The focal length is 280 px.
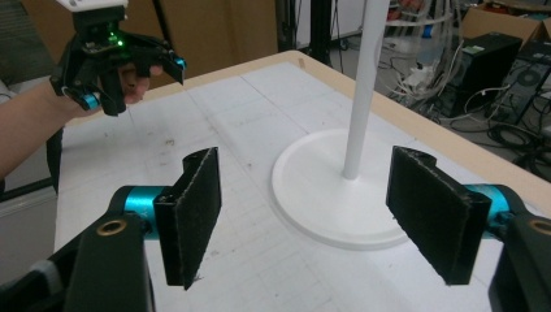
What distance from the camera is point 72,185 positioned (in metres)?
0.412

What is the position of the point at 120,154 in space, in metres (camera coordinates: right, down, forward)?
(-0.254, -0.004, 0.462)

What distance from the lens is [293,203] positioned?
1.108 feet

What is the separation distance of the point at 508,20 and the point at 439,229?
2621 millimetres

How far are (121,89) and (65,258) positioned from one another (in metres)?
0.388

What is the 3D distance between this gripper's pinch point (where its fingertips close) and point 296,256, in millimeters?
209

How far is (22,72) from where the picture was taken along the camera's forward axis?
7.450 feet

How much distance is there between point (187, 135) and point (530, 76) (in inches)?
63.68

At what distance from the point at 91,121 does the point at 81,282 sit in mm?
604

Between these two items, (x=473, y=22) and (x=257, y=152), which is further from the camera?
(x=473, y=22)

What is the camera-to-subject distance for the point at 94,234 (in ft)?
0.197

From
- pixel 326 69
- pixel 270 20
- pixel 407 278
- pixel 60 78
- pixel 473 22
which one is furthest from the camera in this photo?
pixel 473 22

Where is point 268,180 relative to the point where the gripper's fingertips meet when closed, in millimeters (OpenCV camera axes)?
(-18, 24, 277)

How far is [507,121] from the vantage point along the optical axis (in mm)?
1455

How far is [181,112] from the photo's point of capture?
55.0 cm

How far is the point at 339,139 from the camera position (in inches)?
16.82

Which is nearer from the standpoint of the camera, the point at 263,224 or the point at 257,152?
the point at 263,224

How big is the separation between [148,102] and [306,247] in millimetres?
469

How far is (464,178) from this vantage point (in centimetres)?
36.3

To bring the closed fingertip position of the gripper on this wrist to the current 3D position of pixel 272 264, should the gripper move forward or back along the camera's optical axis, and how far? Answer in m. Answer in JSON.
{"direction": "forward", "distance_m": 0.178}

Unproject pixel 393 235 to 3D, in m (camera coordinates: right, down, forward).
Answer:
(0.124, 0.083, 0.293)

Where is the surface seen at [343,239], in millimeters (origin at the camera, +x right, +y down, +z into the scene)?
(72, 87, 294)

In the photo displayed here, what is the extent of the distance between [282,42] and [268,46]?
16.3cm

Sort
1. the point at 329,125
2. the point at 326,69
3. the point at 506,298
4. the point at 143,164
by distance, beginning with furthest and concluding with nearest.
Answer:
1. the point at 326,69
2. the point at 329,125
3. the point at 143,164
4. the point at 506,298

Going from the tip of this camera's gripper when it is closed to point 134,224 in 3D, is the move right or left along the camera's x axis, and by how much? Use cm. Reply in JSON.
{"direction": "left", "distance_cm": 4.1}

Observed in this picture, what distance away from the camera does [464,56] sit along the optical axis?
1.362 m

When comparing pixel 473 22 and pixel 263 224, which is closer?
pixel 263 224
